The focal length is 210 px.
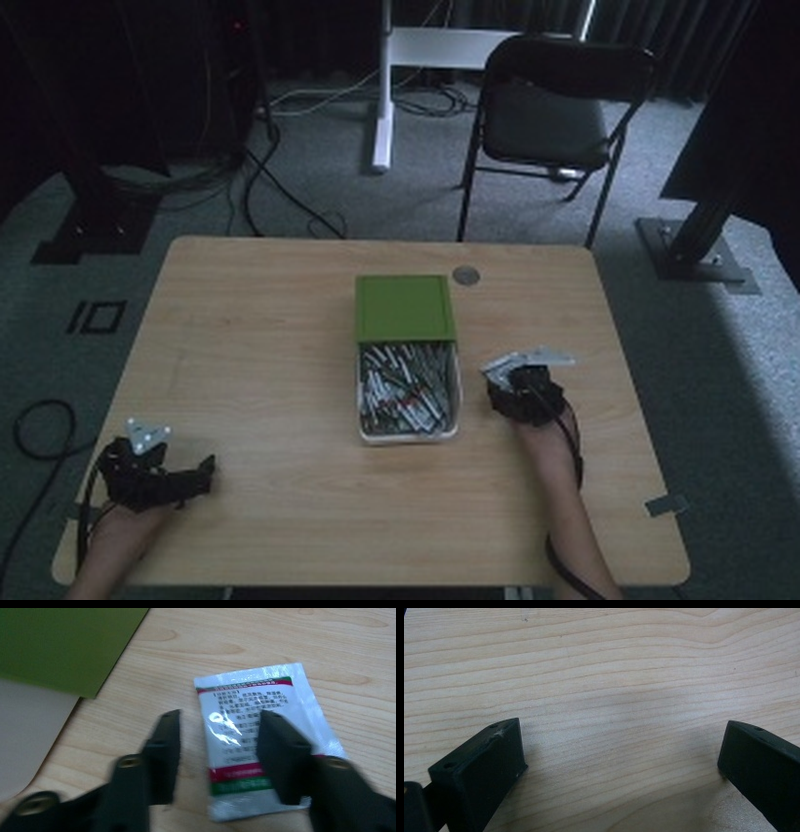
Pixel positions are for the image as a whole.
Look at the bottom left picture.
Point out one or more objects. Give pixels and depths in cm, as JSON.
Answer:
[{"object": "small white sachet", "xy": [238, 740], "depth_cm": 11.2}, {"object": "wooden table", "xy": [363, 645], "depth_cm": 14.7}, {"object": "green lid", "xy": [65, 641], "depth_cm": 10.6}]

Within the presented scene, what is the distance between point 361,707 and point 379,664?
1.59 inches

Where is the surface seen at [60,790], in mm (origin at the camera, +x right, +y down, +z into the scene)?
(-72, 37, 111)

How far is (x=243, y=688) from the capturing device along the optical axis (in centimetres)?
12.6

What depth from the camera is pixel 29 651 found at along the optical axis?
91mm

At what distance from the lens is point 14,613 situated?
8.2 centimetres

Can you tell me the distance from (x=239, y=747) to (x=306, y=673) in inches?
2.87

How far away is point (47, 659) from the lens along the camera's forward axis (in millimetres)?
99

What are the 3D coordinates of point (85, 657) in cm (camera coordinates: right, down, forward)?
(-6.4, -3.5, 12.0)

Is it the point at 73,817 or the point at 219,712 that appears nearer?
the point at 73,817

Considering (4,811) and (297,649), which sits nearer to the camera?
(4,811)

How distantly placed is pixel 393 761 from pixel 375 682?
52 mm

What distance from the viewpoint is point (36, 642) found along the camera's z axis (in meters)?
0.092

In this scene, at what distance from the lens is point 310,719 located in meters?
0.118

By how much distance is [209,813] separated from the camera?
0.104 meters

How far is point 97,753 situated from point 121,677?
53 mm

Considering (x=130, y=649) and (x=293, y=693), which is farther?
(x=130, y=649)

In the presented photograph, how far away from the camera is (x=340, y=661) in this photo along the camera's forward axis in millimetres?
142
